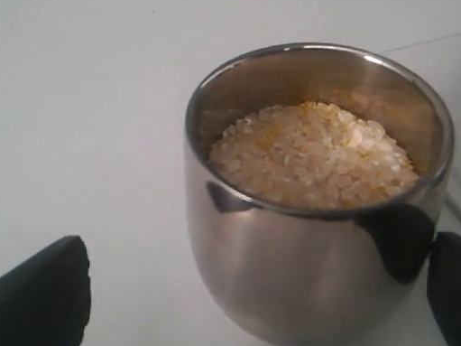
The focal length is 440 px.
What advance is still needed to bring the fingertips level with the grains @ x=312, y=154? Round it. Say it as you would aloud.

two centimetres

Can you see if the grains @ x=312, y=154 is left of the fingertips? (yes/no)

no

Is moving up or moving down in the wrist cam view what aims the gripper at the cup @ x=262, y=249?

up

